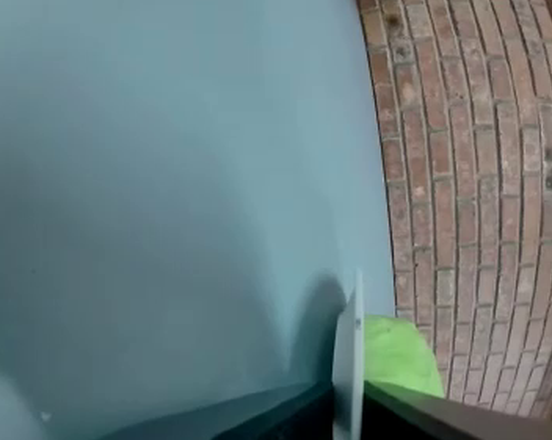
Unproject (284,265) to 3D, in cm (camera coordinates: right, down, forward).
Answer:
(0.4, 2.4, 12.4)

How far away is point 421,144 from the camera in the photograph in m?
0.495

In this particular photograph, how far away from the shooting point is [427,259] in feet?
1.690

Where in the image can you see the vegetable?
[400, 356]

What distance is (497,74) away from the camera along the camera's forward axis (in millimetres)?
376

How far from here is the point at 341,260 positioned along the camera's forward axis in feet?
0.673

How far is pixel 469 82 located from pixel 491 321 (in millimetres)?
643

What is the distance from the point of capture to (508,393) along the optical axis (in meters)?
0.389

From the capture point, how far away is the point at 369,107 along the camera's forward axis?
1.512 feet

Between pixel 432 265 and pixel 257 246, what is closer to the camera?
pixel 257 246

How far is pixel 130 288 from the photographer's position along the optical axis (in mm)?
59

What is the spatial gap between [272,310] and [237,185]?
0.194 feet

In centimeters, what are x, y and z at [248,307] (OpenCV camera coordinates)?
(-1.3, 3.6, 9.7)

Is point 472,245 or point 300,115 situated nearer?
point 300,115

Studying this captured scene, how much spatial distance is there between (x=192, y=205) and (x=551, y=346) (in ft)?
3.031

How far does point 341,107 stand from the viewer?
0.262 metres

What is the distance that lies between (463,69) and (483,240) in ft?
1.409

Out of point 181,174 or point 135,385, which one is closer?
point 135,385

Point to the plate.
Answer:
[347, 357]
